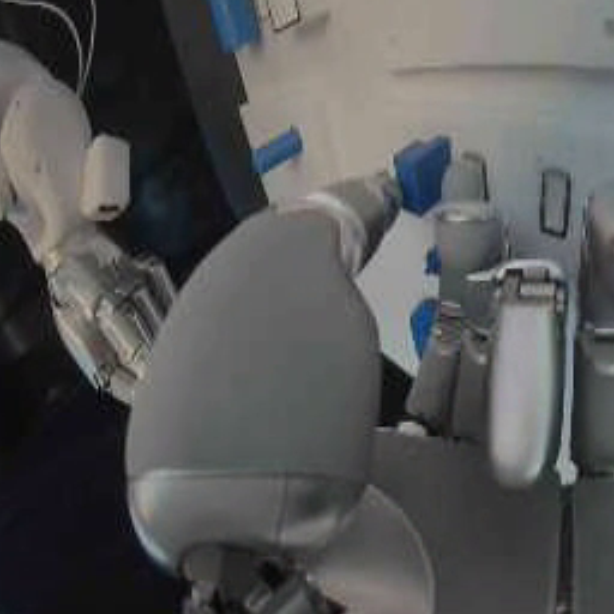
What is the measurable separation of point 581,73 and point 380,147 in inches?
4.37

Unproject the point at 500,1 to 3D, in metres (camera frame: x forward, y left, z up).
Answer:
(0.072, -0.060, 0.081)

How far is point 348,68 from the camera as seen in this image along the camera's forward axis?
0.503ft

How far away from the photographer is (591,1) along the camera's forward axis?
4.9cm

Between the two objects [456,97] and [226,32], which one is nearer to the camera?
[456,97]

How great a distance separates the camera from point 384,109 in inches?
5.77

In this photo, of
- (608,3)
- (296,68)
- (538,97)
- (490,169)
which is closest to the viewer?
(608,3)

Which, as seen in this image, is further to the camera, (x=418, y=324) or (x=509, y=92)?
(x=418, y=324)

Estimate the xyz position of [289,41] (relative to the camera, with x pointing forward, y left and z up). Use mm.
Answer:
(189, 19, 140)

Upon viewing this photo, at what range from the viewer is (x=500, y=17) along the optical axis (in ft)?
0.248

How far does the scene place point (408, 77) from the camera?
12.5cm

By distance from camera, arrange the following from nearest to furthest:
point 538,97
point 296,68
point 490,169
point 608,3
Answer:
1. point 608,3
2. point 538,97
3. point 490,169
4. point 296,68

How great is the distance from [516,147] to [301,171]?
185 millimetres

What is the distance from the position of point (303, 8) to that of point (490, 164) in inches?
4.64

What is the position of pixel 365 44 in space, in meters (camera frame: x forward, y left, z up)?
(0.134, -0.024, 0.102)

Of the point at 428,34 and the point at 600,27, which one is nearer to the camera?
the point at 600,27

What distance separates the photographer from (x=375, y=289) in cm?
26.3

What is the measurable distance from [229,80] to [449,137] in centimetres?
28.4

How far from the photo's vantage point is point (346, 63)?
0.153 meters

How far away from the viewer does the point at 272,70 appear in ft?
0.740

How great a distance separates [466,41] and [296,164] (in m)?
0.181

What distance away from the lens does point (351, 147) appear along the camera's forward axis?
186 mm
